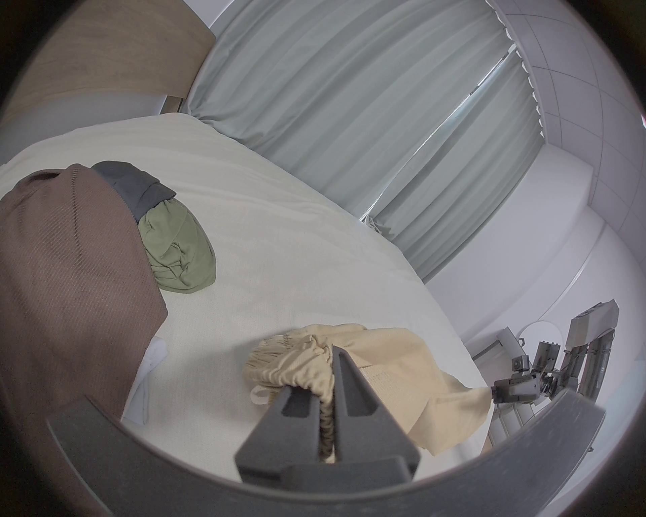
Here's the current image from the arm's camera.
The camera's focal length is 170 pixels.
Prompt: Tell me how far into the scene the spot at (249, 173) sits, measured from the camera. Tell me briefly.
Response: The range from the camera to the spot at (249, 173) is 57.3 centimeters.

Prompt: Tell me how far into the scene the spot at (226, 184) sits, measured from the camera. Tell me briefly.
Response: The range from the camera to the spot at (226, 184) is 40.3 centimeters.

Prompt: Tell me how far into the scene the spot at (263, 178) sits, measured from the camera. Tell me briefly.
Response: The range from the camera to the spot at (263, 178) is 62.6 centimeters.

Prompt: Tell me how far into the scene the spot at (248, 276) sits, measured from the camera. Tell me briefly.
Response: The range from the camera to the spot at (248, 276) is 25.9 centimeters.

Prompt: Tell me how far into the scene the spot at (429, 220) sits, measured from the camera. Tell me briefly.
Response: The range from the camera to the spot at (429, 220) is 145.2 centimeters.

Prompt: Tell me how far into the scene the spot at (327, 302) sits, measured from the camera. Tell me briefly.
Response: The range from the camera to the spot at (327, 302) is 33.9 centimeters.

